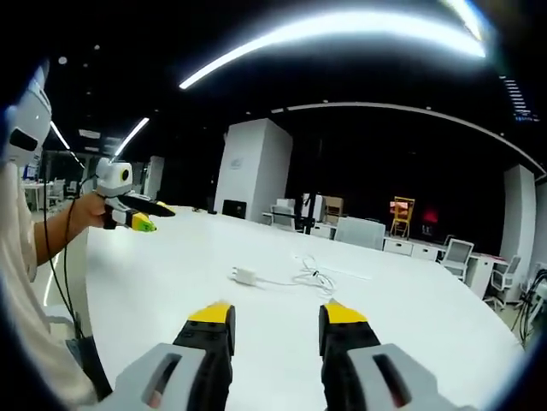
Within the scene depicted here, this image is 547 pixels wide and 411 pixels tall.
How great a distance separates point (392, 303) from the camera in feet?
1.007

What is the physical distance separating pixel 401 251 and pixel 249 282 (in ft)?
7.233

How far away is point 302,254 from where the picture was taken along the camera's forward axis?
0.671 m

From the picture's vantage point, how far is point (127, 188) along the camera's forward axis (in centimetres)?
28.7

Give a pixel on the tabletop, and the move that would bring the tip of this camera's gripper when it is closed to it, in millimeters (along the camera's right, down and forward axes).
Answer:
[162,274], offset (-238, 61, 172)

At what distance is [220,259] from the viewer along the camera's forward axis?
466mm

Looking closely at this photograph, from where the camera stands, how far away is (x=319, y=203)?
254.7 centimetres

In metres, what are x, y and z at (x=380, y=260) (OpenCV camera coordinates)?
(0.485, 0.203, 0.716)

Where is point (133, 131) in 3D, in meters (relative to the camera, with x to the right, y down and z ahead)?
(-3.574, -2.145, 3.117)

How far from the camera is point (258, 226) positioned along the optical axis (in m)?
1.282

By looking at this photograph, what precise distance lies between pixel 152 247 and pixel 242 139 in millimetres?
2994

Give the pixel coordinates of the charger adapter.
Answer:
[245,276]

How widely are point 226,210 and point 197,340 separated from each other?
304.3 centimetres

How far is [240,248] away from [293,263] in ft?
0.640

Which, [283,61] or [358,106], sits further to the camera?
[358,106]

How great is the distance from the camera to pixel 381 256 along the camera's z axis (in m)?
0.802

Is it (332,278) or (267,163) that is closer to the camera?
(332,278)

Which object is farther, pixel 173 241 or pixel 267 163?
pixel 267 163

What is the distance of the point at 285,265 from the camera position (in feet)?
1.699
